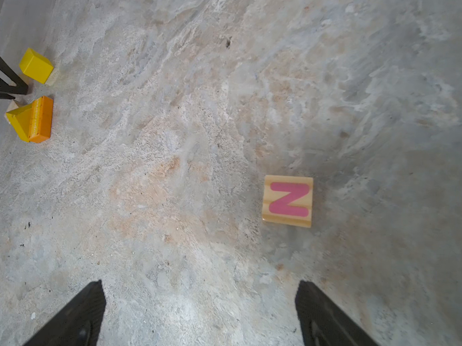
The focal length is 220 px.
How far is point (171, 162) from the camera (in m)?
0.21
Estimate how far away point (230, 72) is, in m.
0.20
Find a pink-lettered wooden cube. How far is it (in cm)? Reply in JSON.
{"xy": [286, 190], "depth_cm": 14.7}
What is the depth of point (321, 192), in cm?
15.0
